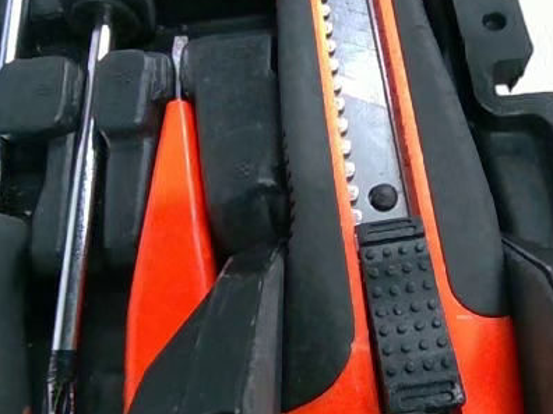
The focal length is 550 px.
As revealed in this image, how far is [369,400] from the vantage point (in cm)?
8.3

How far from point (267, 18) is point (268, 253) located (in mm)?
61

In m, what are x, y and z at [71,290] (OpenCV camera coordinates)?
(-0.036, 0.015, 0.103)

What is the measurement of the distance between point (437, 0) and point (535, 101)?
0.030 m

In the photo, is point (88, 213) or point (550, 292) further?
point (88, 213)

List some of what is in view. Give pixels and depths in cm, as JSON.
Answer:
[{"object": "utility knife", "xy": [380, 212], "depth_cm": 10.1}]

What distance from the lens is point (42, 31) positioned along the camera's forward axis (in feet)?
0.455

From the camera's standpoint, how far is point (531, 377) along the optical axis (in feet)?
0.253

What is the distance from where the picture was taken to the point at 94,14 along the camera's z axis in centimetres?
13.1

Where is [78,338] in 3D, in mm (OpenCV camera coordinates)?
(-35, 24, 102)

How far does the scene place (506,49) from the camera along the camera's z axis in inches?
3.91

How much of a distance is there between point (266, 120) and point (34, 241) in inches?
1.93

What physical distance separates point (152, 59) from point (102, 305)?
0.051m

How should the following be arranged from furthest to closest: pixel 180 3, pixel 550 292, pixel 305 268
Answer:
pixel 180 3, pixel 305 268, pixel 550 292

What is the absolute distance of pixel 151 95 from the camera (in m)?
0.114

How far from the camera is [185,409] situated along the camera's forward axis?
0.063 meters

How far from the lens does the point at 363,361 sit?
8.5 cm

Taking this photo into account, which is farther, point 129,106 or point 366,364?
point 129,106
